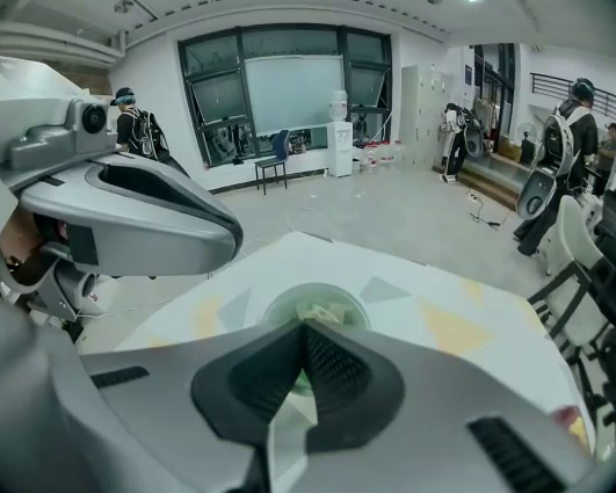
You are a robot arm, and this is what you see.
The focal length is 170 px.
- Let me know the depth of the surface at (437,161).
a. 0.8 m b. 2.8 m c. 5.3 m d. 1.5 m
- b. 2.8 m
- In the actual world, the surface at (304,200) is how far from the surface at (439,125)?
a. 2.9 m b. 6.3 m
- a. 2.9 m
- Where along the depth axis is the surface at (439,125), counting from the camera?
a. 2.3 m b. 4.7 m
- a. 2.3 m
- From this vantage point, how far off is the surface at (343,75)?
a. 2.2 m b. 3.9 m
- a. 2.2 m
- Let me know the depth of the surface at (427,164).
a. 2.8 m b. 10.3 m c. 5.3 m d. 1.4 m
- a. 2.8 m
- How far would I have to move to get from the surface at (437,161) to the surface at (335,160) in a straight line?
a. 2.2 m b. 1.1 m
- a. 2.2 m
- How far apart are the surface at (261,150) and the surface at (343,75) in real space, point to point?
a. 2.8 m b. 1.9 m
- b. 1.9 m
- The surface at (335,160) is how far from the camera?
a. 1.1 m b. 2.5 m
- b. 2.5 m
